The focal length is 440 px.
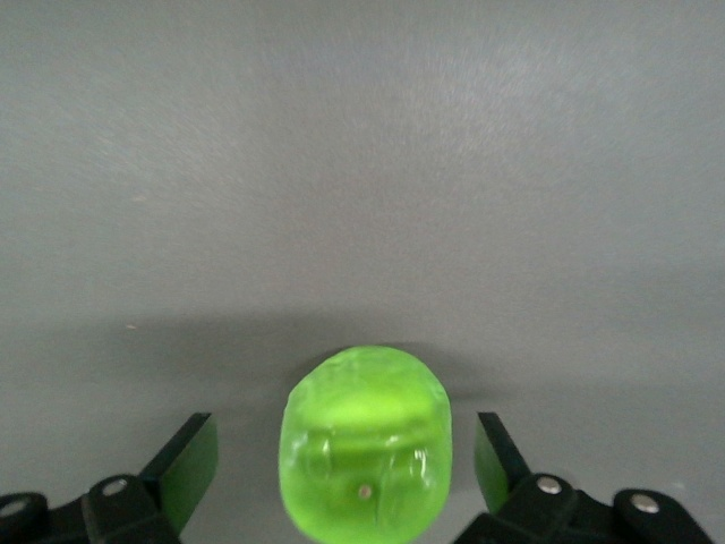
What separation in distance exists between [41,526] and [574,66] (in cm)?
24.9

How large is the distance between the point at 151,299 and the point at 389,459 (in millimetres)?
140

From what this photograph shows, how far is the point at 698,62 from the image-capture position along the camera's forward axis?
19.9 centimetres

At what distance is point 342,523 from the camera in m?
0.146

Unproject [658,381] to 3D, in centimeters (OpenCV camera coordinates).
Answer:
(14.6, 5.3, 21.6)

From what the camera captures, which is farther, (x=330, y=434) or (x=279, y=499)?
(x=279, y=499)

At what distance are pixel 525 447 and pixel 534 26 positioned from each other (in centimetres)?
20.2

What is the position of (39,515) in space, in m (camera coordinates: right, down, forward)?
(-0.073, 0.054, 0.098)

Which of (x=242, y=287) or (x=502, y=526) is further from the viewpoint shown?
(x=242, y=287)

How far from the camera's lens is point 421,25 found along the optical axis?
7.82 inches

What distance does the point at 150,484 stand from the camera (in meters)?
0.114

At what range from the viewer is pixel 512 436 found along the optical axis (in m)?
0.220

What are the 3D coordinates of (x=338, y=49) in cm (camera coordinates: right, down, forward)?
(-1.3, -10.3, 20.0)

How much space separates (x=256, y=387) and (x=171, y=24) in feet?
0.575

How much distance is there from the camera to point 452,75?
0.201 meters

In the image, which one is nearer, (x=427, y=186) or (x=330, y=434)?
(x=330, y=434)

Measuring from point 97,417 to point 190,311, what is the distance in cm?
7.4

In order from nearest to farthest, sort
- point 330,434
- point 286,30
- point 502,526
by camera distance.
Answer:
point 502,526
point 330,434
point 286,30

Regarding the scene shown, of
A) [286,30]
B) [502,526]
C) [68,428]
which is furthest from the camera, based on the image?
[68,428]

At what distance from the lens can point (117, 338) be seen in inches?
8.48

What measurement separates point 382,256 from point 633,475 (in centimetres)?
17.0

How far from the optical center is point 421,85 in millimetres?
201

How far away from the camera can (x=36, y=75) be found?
202 millimetres
